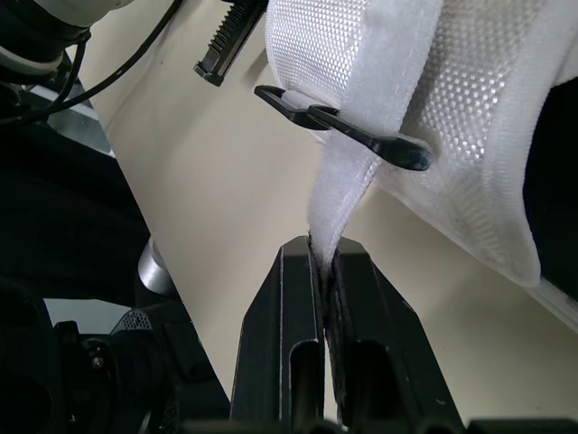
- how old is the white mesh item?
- Can't tell its age from the photo.
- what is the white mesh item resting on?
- It's on the pale tabletop.
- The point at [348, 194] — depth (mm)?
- 75 millimeters
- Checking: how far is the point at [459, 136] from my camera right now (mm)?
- 66 millimeters
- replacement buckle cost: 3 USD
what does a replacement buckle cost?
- A replacement buckle costs 3 USD.
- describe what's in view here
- A wrist-camera view of black gripper jaws pinching the end of a white strap that runs through a black buckle on a white mesh item, with a pale tabletop below and dark equipment off to the left.
